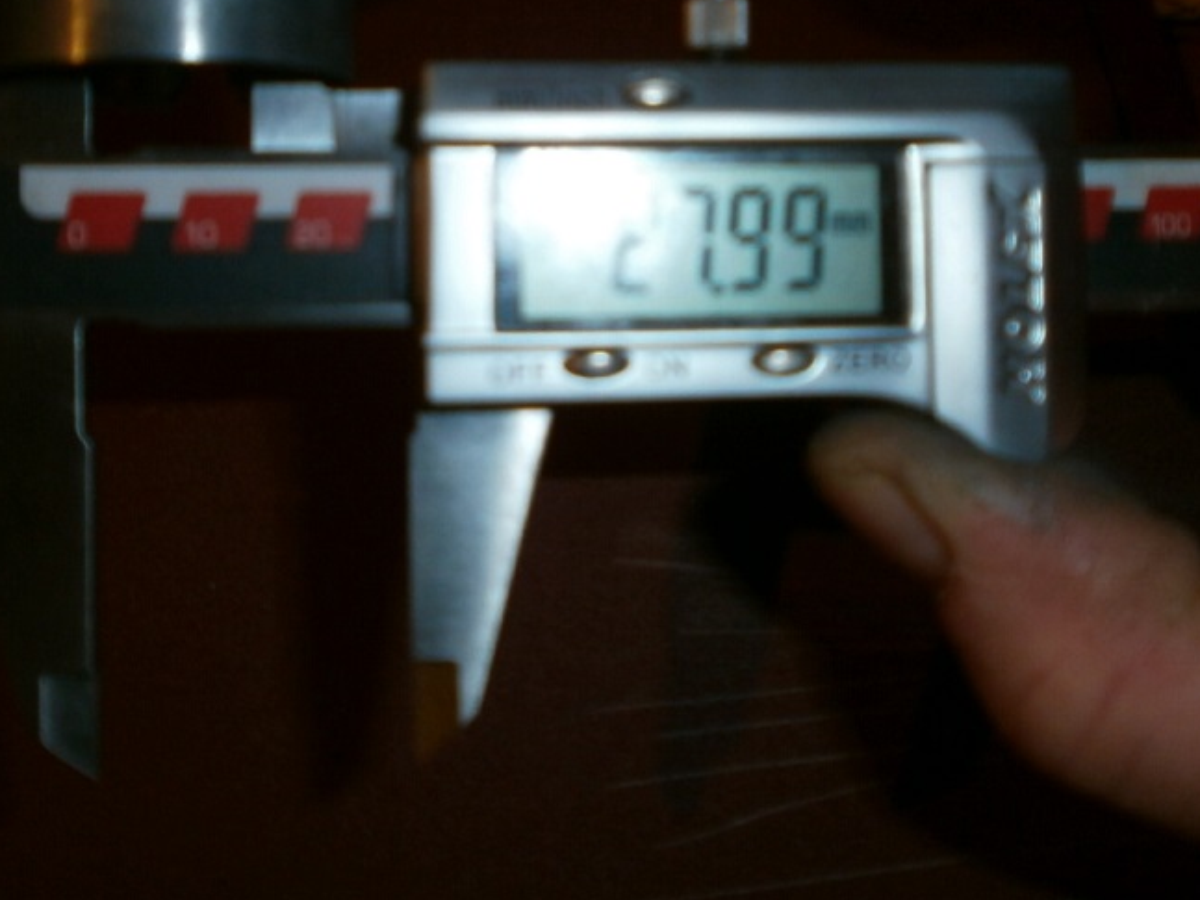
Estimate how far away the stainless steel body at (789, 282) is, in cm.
13.3
